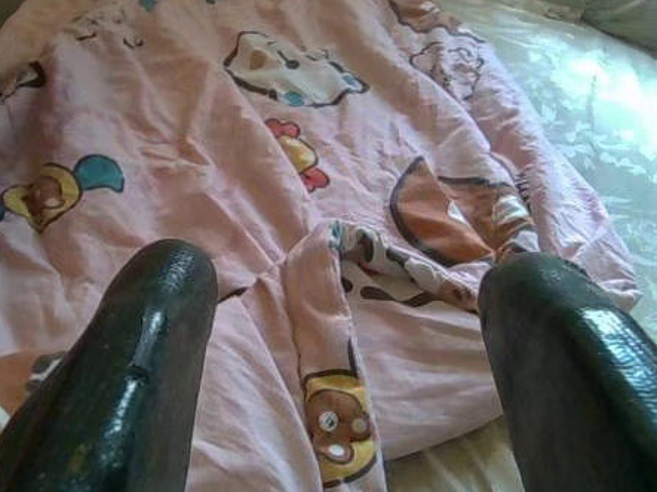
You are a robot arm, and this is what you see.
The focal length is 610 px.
Q1. Looking at this photo, what's the depth of pixel 316,135? (Unit: metres) Format: JSON
A1. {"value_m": 0.697}

Q2. How far back from the lens is pixel 438,58? (Unit: metres) Format: JSON
A2. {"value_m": 0.885}

Q3. Which is nearer in depth, pixel 552,22 or pixel 203,477? Format: JSON
A3. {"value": "pixel 203,477"}

